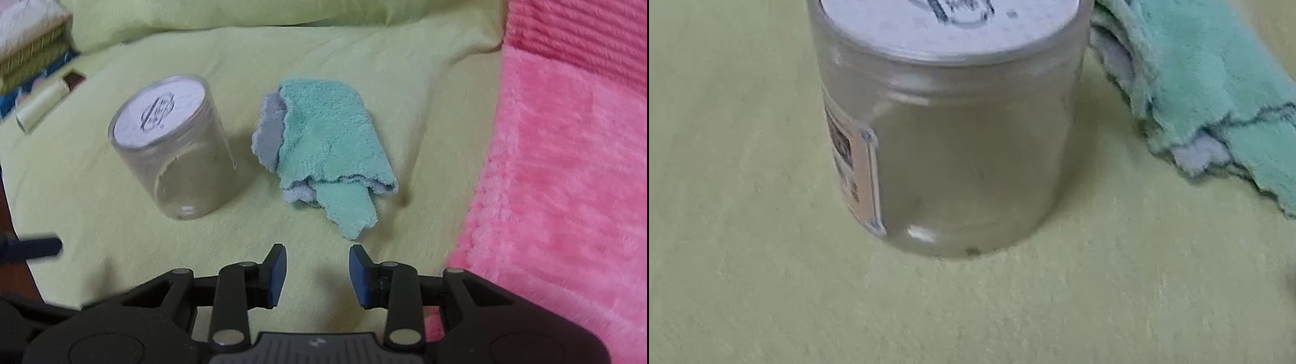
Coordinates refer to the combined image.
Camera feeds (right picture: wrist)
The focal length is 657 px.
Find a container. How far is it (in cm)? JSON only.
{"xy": [948, 87], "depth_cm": 16.6}
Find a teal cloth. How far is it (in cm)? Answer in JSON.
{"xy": [1215, 68], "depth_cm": 24.3}
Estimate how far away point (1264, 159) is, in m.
0.235
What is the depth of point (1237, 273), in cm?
21.4
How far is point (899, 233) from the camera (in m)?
0.221
